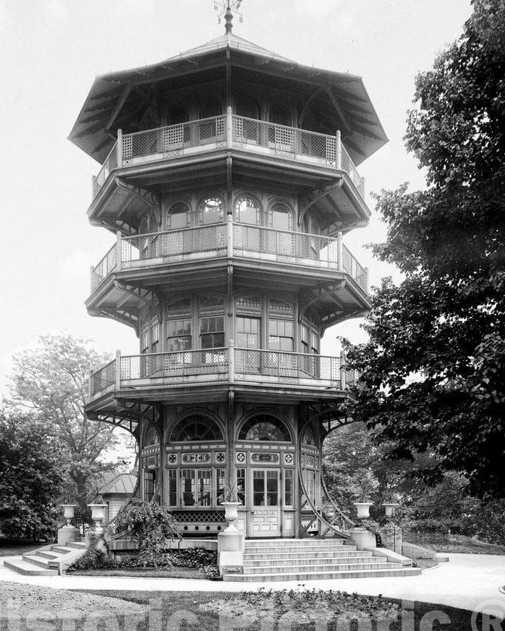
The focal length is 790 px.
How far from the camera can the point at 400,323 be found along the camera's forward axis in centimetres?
1539

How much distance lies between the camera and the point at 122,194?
28.2 m

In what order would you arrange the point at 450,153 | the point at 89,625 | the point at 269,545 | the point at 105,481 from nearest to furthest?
the point at 89,625 → the point at 450,153 → the point at 269,545 → the point at 105,481

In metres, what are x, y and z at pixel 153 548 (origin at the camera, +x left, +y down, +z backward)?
(2.77, 6.51, -22.15)

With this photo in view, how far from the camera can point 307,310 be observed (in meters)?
28.5

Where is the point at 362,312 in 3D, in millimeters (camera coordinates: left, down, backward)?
(-4234, -135, -30340)

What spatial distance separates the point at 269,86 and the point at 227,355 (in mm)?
9832

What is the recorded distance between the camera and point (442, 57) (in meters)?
15.2

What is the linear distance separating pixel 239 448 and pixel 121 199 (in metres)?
10.2

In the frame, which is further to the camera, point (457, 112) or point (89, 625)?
point (457, 112)

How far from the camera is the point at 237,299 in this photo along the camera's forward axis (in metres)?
26.1

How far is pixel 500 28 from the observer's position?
510 inches

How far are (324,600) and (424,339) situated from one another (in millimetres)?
5046

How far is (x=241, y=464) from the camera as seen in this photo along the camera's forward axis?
2506 centimetres

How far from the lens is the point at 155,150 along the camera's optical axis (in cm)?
2681

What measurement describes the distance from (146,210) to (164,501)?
1055 centimetres

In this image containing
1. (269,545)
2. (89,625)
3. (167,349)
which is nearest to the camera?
(89,625)

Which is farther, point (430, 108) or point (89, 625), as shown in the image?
point (430, 108)

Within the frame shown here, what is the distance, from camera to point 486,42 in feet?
44.4

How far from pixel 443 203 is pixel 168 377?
12720 millimetres

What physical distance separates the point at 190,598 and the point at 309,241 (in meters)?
15.6

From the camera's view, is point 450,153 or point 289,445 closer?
point 450,153

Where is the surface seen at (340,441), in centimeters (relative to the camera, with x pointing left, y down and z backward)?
(-499, 713, -4484)
